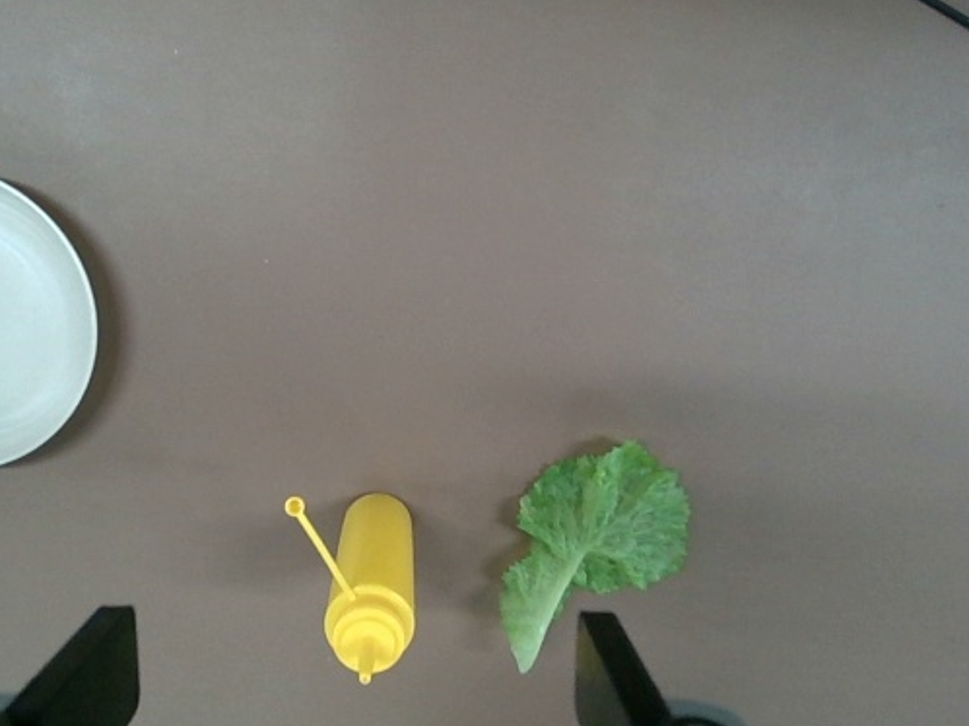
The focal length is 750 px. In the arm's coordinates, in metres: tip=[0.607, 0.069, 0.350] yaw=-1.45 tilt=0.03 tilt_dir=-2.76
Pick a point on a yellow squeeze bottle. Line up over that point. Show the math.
Yellow squeeze bottle: at (371, 612)
Spot straight below the gripper: (386, 366)
Error right in the picture ≈ -0.007 m
Error up in the picture ≈ -0.103 m
Picture right, in the arm's axes = (cos(yaw), sin(yaw)) = (cos(-1.45), sin(-1.45)) = (0.121, -0.993)
Picture up, in the arm's axes = (-sin(yaw), cos(yaw)) = (0.993, 0.121)
Move = error right · picture right + error up · picture up = -0.007 · (0.121, -0.993) + (-0.103) · (0.993, 0.121) = (-0.103, -0.006) m
Target = tip + move = (0.607, 0.069) + (-0.103, -0.006) = (0.504, 0.063) m
Distance to move = √((-0.103)² + (-0.006)²) = 0.103 m
Lined up before the move (within 0.02 m)? 0.103 ≥ 0.02, so no
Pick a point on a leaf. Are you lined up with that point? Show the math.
Leaf: at (604, 517)
Spot straight below the gripper: (386, 366)
Error right in the picture ≈ 0.146 m
Error up in the picture ≈ -0.102 m
Picture right, in the arm's axes = (cos(yaw), sin(yaw)) = (cos(-1.45), sin(-1.45)) = (0.121, -0.993)
Picture up, in the arm's axes = (-sin(yaw), cos(yaw)) = (0.993, 0.121)
Move = error right · picture right + error up · picture up = 0.146 · (0.121, -0.993) + (-0.102) · (0.993, 0.121) = (-0.084, -0.157) m
Target = tip + move = (0.607, 0.069) + (-0.084, -0.157) = (0.523, -0.088) m
Distance to move = √((-0.084)² + (-0.157)²) = 0.178 m
Lined up (within 0.02 m)? 0.178 ≥ 0.02, so no
